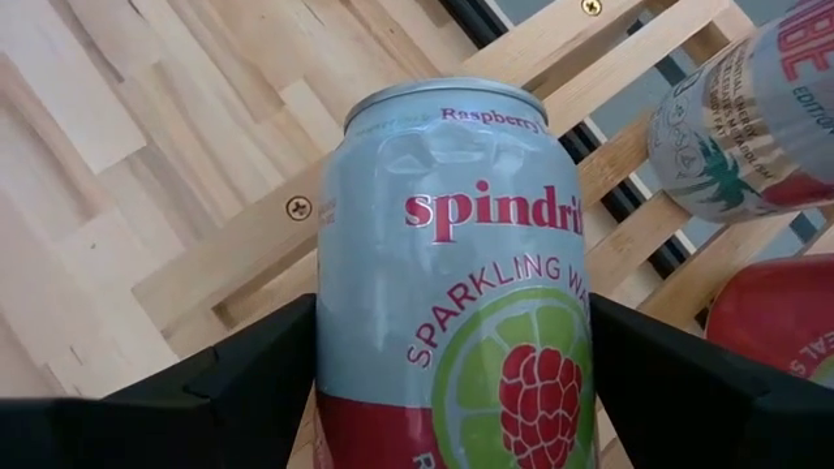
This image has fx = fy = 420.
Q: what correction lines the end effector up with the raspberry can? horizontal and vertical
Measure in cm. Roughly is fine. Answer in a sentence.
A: You point straight at the raspberry can after moving 0 centimetres left and 2 centimetres up.
